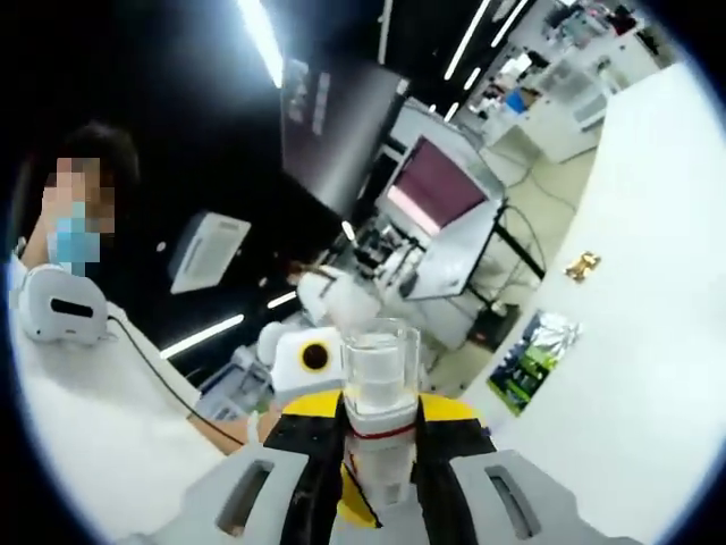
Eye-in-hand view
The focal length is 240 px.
the pouch near (531, 358) distance from the bottle near (378, 397)	12.8 in.
depth reading for the bottle near (378, 397)	3.3 in.
the spot at (191, 259) observed depth	73.5 in.
distance camera to the pouch near (531, 358)	11.8 in.
the spot at (515, 275) distance to camera	67.3 in.
the spot at (374, 115) distance to camera	16.1 in.
